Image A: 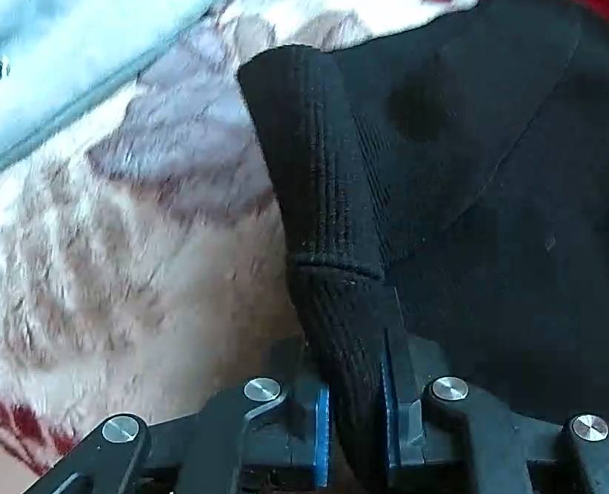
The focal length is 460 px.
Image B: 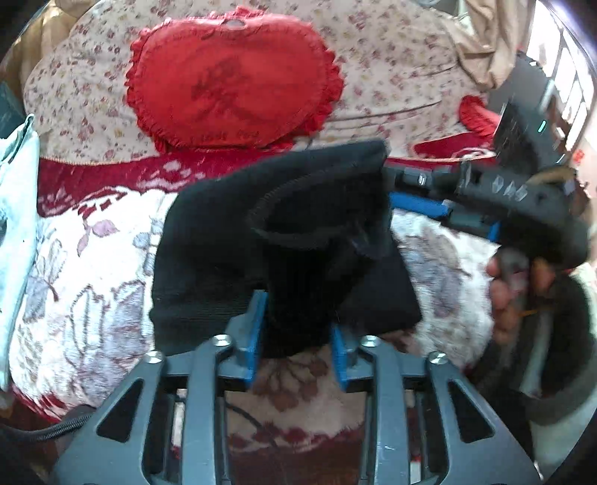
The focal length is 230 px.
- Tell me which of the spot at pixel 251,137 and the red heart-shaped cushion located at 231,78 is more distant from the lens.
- Of the pair the spot at pixel 251,137 and the red heart-shaped cushion located at 231,78, the one farther out is the spot at pixel 251,137.
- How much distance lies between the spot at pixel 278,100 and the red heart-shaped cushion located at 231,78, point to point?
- The actual distance between the spot at pixel 278,100 and the red heart-shaped cushion located at 231,78 is close to 3.8 in.
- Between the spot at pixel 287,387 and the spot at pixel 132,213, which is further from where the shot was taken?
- In terms of distance to the camera, between the spot at pixel 132,213 and the spot at pixel 287,387 the larger belongs to the spot at pixel 132,213.
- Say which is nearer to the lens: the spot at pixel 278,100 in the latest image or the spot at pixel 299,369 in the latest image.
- Of the spot at pixel 278,100 in the latest image and the spot at pixel 299,369 in the latest image, the lower depth value goes to the spot at pixel 299,369 in the latest image.
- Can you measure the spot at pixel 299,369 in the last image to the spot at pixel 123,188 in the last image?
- The 3D distance between the spot at pixel 299,369 in the last image and the spot at pixel 123,188 in the last image comes to 13.2 in.
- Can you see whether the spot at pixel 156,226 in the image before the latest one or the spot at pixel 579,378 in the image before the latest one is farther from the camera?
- In terms of distance to the camera, between the spot at pixel 156,226 in the image before the latest one and the spot at pixel 579,378 in the image before the latest one the larger belongs to the spot at pixel 156,226 in the image before the latest one.
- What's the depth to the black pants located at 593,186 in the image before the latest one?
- The camera is separated from the black pants located at 593,186 in the image before the latest one by 5.7 in.
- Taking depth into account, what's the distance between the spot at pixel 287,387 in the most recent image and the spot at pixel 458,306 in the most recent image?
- The actual distance between the spot at pixel 287,387 in the most recent image and the spot at pixel 458,306 in the most recent image is close to 8.7 in.
